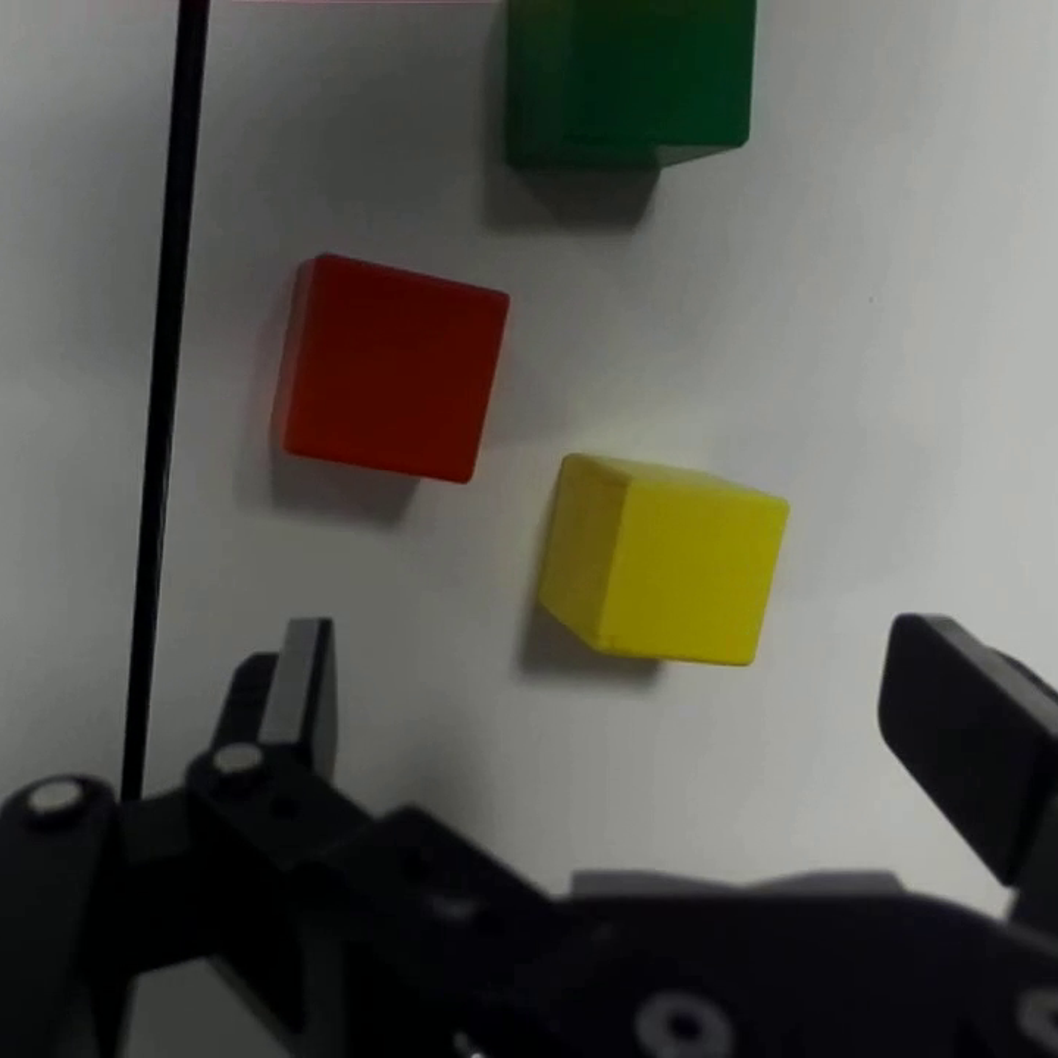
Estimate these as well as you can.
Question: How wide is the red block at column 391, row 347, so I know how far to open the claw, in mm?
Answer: 52 mm

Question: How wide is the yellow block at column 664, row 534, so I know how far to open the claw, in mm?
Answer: 66 mm

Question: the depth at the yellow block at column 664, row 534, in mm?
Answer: 272 mm

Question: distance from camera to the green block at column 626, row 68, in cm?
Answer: 24.3 cm

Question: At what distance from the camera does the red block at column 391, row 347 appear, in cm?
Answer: 24.6 cm

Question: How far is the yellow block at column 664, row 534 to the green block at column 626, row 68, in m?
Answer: 0.118 m

